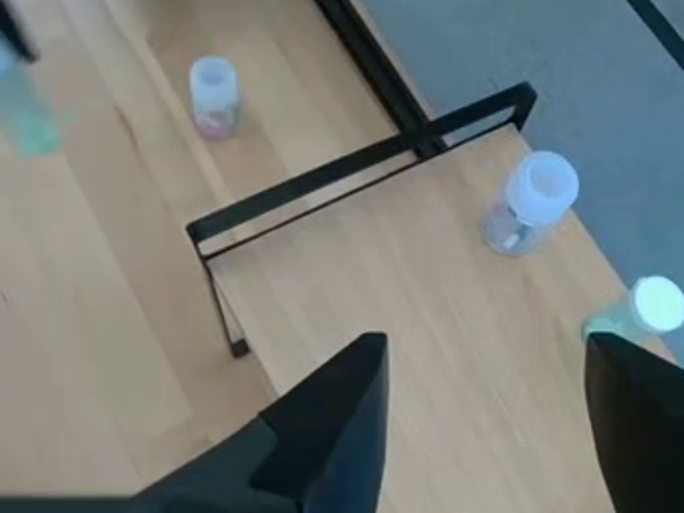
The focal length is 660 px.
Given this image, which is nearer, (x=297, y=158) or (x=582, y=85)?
(x=297, y=158)

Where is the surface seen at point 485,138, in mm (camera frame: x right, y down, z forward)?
(85, -70, 381)

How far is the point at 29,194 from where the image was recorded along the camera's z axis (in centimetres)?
49.8

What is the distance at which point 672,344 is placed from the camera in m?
1.401

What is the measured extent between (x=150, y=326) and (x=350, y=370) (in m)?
0.403

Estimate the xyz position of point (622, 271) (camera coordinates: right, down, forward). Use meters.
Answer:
(0.652, 0.035, 1.455)

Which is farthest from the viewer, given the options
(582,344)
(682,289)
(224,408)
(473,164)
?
(682,289)

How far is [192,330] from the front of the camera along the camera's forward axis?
1.548 ft

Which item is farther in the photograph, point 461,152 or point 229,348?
point 229,348

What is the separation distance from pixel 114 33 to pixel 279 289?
1.091 feet

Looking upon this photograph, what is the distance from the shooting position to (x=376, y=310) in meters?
0.337

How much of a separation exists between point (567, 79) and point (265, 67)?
4.256ft

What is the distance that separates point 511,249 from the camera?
351 mm

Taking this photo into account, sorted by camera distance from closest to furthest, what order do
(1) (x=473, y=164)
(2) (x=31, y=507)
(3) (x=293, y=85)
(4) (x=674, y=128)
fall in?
(2) (x=31, y=507), (1) (x=473, y=164), (3) (x=293, y=85), (4) (x=674, y=128)

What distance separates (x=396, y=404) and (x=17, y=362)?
0.896ft

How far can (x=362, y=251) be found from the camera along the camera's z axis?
348 millimetres

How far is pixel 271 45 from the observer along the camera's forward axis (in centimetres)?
56.7

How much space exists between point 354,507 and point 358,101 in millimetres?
499

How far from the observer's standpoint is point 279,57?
56.2 centimetres

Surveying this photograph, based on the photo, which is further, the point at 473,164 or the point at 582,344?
the point at 473,164

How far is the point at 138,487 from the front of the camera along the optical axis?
0.432m

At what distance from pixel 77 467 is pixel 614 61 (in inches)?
65.72

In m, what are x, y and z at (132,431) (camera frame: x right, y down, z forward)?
(-0.135, 0.114, 0.445)
